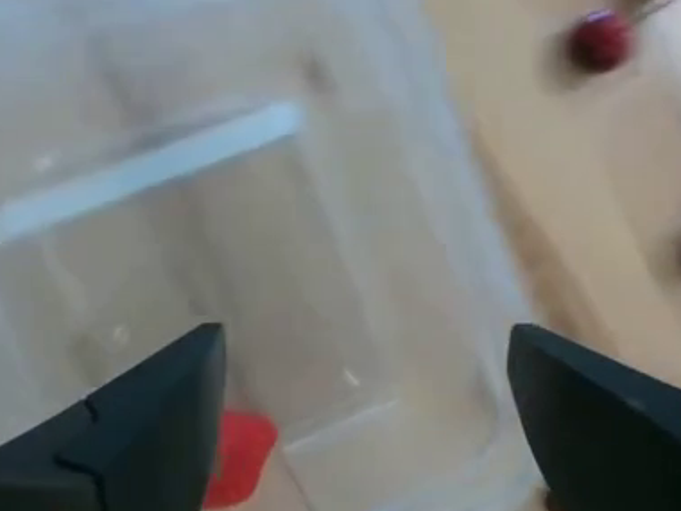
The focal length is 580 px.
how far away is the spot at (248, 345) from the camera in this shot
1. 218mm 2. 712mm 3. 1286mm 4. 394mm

1. 218mm

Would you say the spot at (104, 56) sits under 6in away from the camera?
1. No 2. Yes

1. No

